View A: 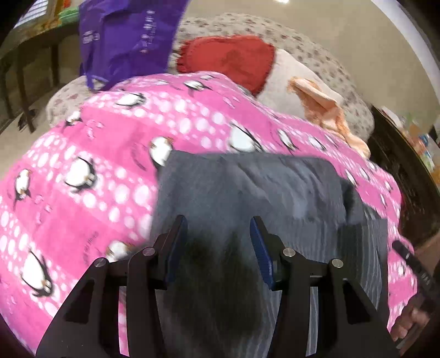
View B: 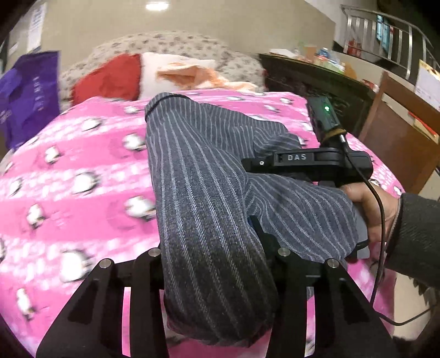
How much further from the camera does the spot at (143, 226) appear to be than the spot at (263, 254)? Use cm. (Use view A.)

7.5 cm

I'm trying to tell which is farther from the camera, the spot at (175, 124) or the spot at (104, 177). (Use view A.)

the spot at (175, 124)

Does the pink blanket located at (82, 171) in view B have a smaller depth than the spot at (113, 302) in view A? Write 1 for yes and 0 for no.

0

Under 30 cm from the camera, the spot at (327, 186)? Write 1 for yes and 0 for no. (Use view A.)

1

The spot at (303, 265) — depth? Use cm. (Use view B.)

6.9 cm

